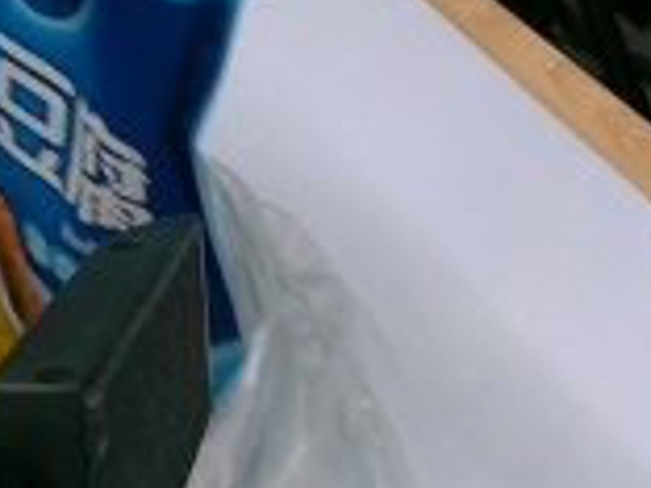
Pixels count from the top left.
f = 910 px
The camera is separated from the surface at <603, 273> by 41.0cm.
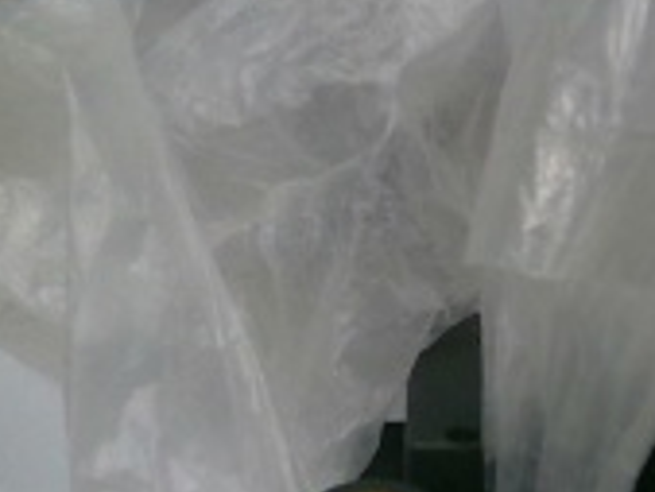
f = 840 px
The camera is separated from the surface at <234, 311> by 11.7cm.
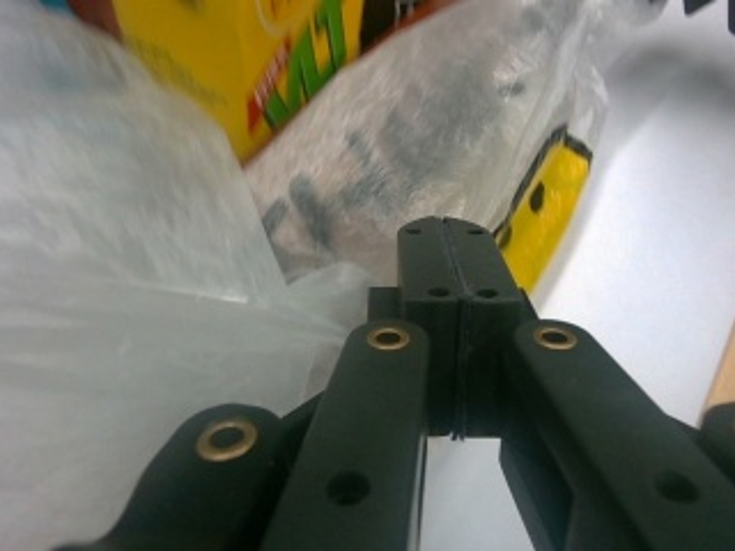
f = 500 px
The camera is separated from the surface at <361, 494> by 5.4cm.
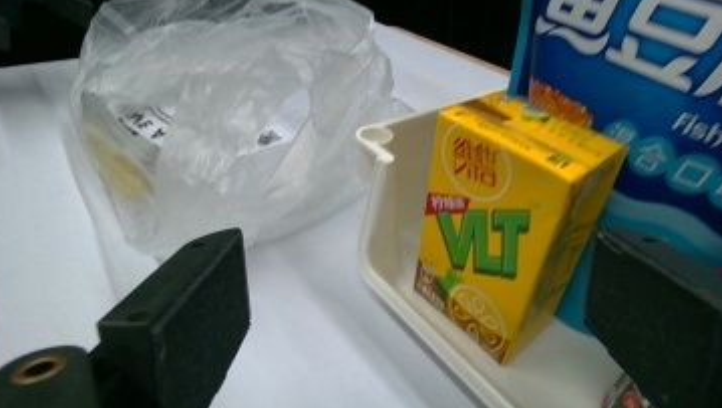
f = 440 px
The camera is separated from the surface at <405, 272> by 25.4cm.
